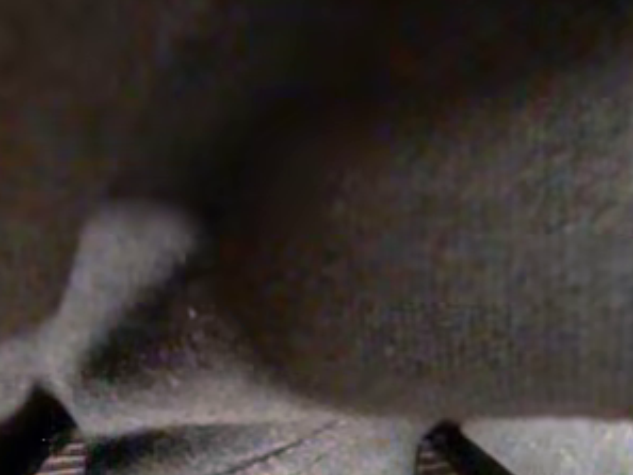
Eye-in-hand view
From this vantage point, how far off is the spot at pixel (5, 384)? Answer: The spot at pixel (5, 384) sits about 87 millimetres away.
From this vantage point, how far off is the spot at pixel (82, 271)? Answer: The spot at pixel (82, 271) sits about 75 millimetres away.
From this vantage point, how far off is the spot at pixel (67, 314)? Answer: The spot at pixel (67, 314) sits about 79 millimetres away.
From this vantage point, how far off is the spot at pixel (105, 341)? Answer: The spot at pixel (105, 341) sits about 83 millimetres away.
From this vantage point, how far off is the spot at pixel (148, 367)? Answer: The spot at pixel (148, 367) sits about 85 millimetres away.
